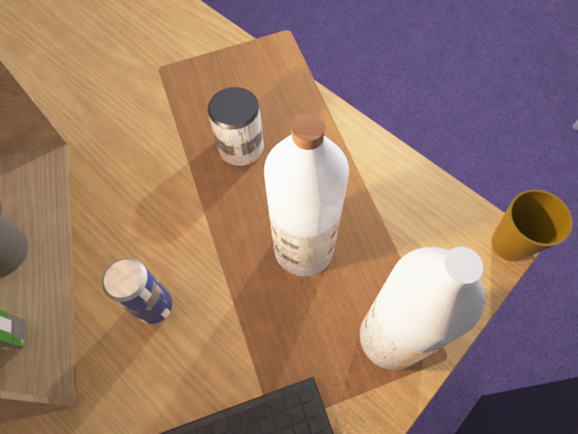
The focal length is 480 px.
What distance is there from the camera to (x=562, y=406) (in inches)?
36.45

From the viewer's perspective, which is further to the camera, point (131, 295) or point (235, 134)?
point (235, 134)

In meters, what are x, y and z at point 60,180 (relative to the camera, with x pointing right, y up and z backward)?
(-0.361, 0.058, -0.761)

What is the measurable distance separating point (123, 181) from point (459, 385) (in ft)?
3.94

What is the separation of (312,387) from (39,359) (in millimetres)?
368

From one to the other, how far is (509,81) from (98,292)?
6.001 ft

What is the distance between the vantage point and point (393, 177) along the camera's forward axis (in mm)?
761

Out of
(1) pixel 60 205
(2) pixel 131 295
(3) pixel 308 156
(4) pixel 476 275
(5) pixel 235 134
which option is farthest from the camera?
(1) pixel 60 205

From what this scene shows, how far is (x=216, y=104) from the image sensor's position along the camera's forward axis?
689 millimetres

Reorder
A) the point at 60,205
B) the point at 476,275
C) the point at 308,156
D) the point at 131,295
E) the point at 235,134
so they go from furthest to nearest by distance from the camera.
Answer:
1. the point at 60,205
2. the point at 235,134
3. the point at 131,295
4. the point at 308,156
5. the point at 476,275

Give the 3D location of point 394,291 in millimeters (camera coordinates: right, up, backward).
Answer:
(97, -68, -442)

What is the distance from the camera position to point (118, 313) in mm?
680

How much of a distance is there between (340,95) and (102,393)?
1.54m

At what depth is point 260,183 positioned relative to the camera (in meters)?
0.76

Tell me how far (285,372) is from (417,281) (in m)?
0.30

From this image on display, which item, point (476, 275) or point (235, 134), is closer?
point (476, 275)

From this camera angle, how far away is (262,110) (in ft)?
2.68

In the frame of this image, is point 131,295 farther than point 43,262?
No

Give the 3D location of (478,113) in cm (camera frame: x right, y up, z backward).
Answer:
(74.1, 40.5, -188.4)

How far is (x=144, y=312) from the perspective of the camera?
0.61 m

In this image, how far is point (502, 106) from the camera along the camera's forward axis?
1.89m

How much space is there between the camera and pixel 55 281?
0.69 metres

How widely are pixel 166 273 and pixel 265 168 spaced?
11.25 inches
